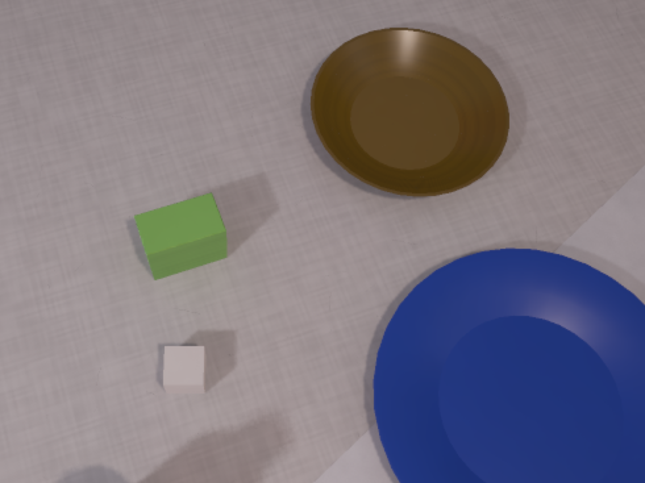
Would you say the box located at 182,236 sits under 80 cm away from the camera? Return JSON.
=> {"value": true}
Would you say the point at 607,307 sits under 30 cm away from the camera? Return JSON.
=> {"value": false}
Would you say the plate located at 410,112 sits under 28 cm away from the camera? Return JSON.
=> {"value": false}
